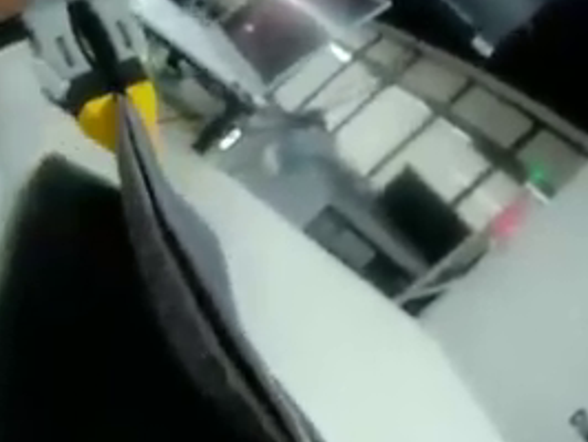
> what is distance of the towel located at (69,379) to the camera
[A] 1.3 feet
[B] 0.7 feet
[C] 2.5 feet
[B]
> What is the distance between the camera and the point at (359,127)?
[A] 32.0 feet
[B] 8.0 feet
[C] 16.0 feet
[C]
> From where this photo was taken, how far away is the point at (438,131)?
[A] 14.1 feet
[B] 24.0 feet
[A]
> If you measured from the camera, how much farther would the point at (536,272) be than the point at (387,303)?
[A] 5.2 feet
[B] 3.5 feet
[A]
> Tell me the distance from the viewpoint to the point at (414,78).
[A] 29.6 feet
[B] 15.6 feet
[B]
